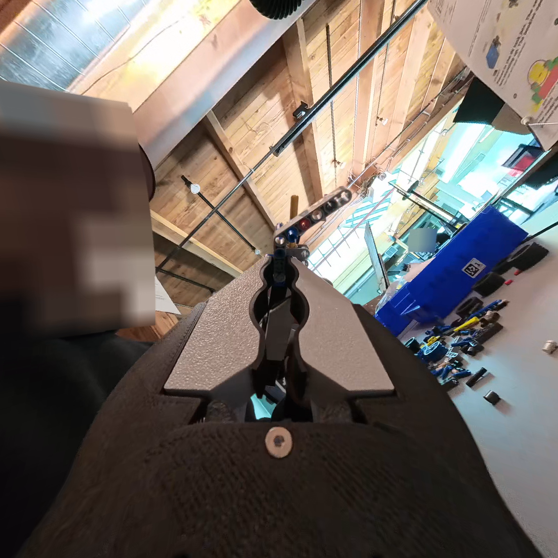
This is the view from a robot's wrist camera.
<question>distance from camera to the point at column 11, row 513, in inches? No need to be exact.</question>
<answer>6 in</answer>
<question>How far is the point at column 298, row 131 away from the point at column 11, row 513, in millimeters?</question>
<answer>3543 mm</answer>
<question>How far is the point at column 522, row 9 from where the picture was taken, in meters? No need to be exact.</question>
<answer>0.31 m</answer>
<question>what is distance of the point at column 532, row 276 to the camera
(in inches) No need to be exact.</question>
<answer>13 in</answer>
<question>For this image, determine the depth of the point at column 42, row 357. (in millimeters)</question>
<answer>224 mm</answer>
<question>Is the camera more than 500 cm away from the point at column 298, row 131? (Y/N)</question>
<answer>N</answer>
